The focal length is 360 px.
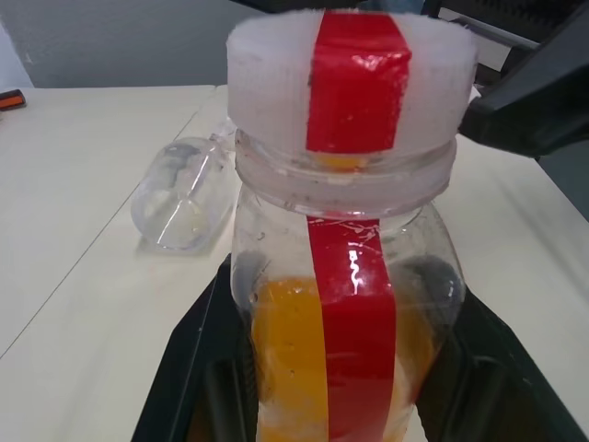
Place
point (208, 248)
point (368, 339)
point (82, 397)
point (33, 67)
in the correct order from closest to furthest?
point (368, 339), point (82, 397), point (208, 248), point (33, 67)

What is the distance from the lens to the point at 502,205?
0.302 meters

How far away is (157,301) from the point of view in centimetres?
23.7

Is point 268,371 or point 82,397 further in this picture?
point 82,397

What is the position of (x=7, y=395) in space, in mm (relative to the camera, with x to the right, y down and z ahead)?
(-155, 93, 189)

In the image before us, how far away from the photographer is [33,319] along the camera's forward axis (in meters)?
0.229

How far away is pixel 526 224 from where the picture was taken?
0.925 feet

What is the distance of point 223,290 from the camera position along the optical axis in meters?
0.070

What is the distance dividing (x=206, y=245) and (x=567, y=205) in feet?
0.975

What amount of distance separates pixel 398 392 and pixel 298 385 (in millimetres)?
18

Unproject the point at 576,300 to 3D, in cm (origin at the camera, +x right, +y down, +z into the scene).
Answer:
(17.5, 4.9, 22.3)

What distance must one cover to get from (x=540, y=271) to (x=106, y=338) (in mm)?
285

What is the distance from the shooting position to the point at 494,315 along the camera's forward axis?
0.066 metres

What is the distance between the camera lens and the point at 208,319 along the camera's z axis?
0.064 metres

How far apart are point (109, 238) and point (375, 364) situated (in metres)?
0.285

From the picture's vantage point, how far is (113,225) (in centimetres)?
30.5

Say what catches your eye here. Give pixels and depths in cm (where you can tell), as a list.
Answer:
- bottle (345, 267)
- drink (290, 360): 6.1 cm

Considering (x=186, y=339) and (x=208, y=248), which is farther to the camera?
(x=208, y=248)
